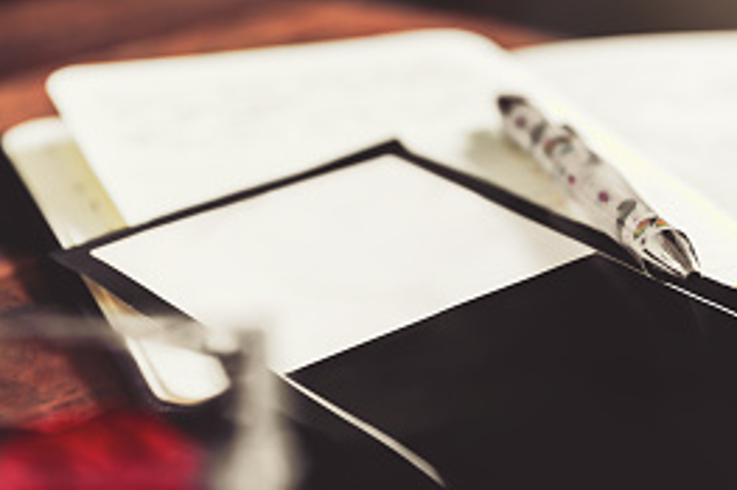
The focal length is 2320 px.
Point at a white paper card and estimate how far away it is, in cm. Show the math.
Location: (340, 259)
Edges: (99, 259), (587, 247)
Size in pixels = √((587 - 99)² + (259 - 247)²) = 488 px
Physical size ≈ 11.6 cm
Depth = focal length · physical size / size in pixels = 2320 · 11.6 / 488 = 55.1 cm
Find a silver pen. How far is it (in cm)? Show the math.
Location: (598, 189)
Edges: (500, 96), (690, 275)
Size in pixels = √((690 - 500)² + (275 - 96)²) = 261 px
Physical size ≈ 6.6 cm
Depth = focal length · physical size / size in pixels = 2320 · 6.6 / 261 = 58.7 cm
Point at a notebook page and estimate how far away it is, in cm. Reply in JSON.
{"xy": [346, 116], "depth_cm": 68.0}
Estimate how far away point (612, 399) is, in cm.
48.3
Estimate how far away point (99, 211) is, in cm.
61.4
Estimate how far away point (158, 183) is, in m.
0.619
